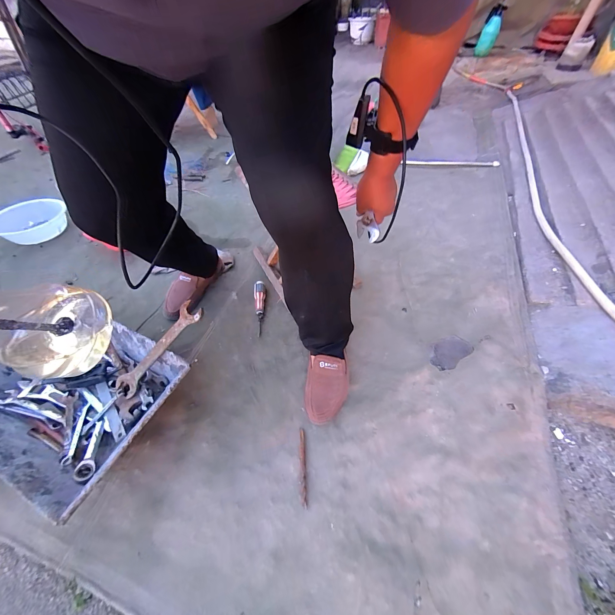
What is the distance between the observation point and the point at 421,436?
0.581m

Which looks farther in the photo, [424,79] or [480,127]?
[480,127]

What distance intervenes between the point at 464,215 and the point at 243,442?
3.741 feet

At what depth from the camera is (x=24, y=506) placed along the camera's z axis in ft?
1.705

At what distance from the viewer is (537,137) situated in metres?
1.360

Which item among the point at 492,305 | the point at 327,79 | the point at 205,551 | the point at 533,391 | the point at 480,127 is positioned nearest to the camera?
the point at 327,79

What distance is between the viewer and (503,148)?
4.720 feet

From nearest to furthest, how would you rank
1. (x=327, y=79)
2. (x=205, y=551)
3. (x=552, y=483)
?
(x=327, y=79), (x=205, y=551), (x=552, y=483)

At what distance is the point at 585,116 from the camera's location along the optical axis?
1326 mm

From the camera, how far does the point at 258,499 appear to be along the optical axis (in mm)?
518

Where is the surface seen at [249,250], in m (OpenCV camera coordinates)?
(-0.211, -0.209, 0.981)

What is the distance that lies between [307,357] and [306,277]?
324mm

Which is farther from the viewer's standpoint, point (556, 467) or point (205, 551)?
point (556, 467)

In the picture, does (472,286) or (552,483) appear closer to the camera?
(552,483)

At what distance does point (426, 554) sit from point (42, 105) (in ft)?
2.973

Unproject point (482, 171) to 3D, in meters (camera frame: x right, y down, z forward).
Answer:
(0.865, -0.670, 1.327)

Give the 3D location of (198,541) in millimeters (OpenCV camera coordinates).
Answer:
(-197, 421, 483)

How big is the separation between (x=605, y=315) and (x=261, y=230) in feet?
3.550

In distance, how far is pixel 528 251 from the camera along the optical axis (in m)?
0.895

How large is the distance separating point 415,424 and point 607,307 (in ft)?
1.923

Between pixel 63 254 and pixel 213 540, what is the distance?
1173 millimetres

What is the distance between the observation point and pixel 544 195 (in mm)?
1051

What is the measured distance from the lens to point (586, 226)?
88.6 cm
